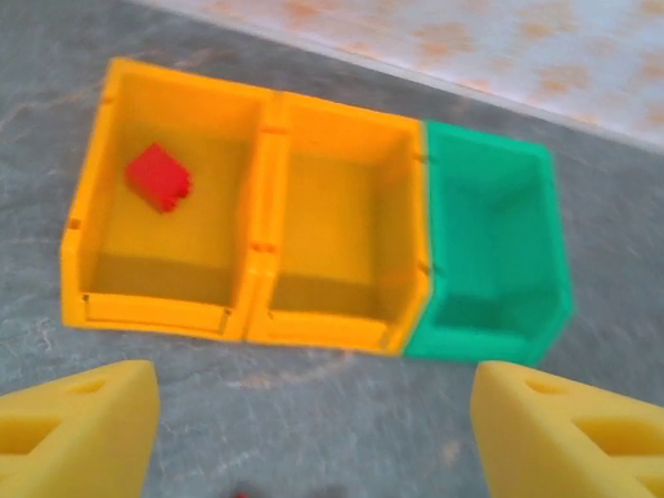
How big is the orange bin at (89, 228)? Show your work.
Actual size ≈ 18.0 cm
Opposite edges: (151, 329), (189, 75)
Apparent size = √((189 - 151)² + (329 - 75)²) = 257 px
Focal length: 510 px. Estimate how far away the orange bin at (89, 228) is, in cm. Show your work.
Distance from the camera = focal length × actual size / apparent size = 510 × 18.0 / 257 = 35.7 cm
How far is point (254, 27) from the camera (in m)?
0.50
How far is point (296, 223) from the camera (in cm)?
42.9
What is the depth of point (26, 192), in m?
0.38
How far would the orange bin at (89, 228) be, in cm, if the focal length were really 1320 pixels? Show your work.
Distance from the camera = focal length × actual size / apparent size = 1320 × 18.0 / 257 = 92.5 cm
